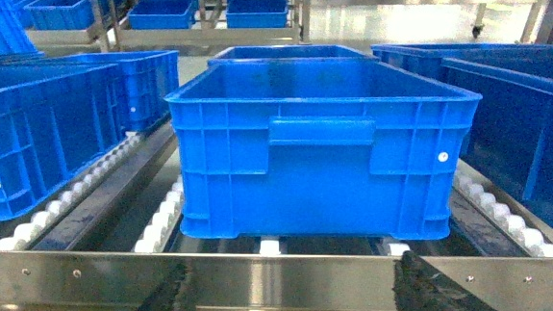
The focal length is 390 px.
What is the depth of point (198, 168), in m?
0.421
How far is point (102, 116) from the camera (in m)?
0.762
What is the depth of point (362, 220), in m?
0.442
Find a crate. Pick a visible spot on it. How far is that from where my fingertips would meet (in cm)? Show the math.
Where the fingertips would meet: at (287, 286), depth ≈ 10.1 cm
Crate: at (322, 142), depth ≈ 38.5 cm
Forward = object depth − fingertip depth = 38.5 − 10.1 = 28.4 cm
Right of the fingertips ≈ 6.1 cm
Down from the fingertips ≈ -7.9 cm
Total distance = √(forward² + right² + down²) = √(28.4² + 6.1² + (-7.9)²) = 30.1 cm
